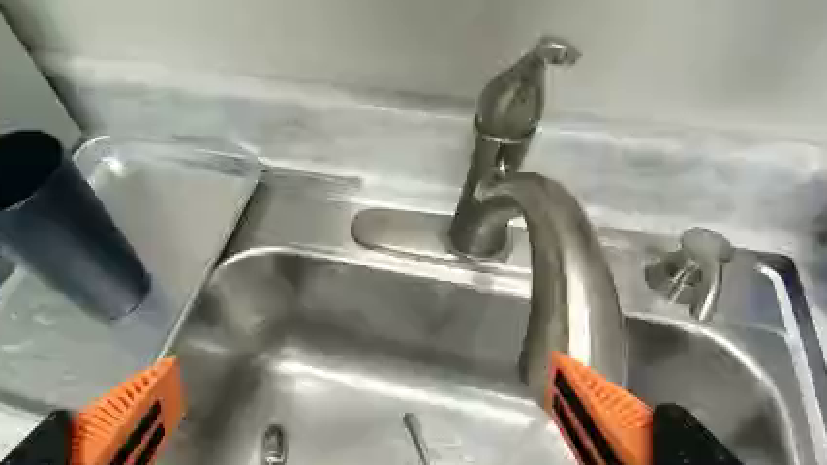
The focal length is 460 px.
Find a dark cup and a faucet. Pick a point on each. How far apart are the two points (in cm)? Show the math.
Dark cup: at (14, 212), depth ≈ 31.2 cm
Faucet: at (578, 314), depth ≈ 21.7 cm
Gap in the image plane ≈ 34.1 cm
Depth gap = 31.2 − 21.7 = 9.5 cm
Total distance = √(gap in the image plane² + depth gap²) = √(34.1² + 9.5²) = 35.4 cm
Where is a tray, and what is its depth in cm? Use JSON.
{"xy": [4, 340], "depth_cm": 44.0}
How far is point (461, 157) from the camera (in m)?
0.493
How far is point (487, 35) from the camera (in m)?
0.411
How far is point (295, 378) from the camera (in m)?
0.611
